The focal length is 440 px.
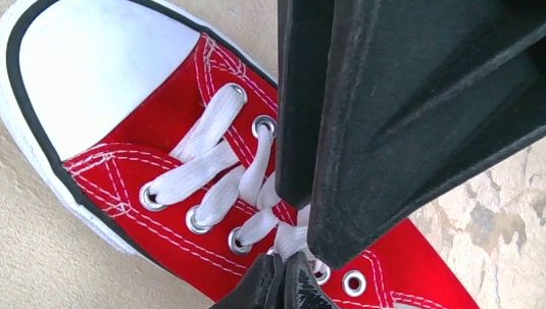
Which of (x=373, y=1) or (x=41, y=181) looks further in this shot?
(x=41, y=181)

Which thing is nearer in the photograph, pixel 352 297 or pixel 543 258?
pixel 352 297

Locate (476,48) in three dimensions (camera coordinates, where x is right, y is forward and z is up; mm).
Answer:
(45, 96, 24)

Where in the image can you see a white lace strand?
(293, 240)

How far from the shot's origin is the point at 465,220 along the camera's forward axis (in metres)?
0.241

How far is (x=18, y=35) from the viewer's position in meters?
0.138

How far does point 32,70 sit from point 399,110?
0.108m

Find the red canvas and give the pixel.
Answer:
[440, 281]

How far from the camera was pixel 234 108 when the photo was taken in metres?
0.159

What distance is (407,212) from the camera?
114 millimetres

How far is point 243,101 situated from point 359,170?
0.068 metres

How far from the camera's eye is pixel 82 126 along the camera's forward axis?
14.0 cm

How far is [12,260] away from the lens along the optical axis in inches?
6.42

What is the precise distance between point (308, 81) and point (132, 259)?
0.104 meters

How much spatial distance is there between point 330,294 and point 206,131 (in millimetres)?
72

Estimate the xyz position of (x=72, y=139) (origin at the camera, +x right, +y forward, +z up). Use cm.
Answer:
(-6.1, 13.9, 0.4)

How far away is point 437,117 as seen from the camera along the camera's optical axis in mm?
104

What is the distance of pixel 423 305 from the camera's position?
0.531ft

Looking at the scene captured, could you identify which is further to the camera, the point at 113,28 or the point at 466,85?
the point at 113,28
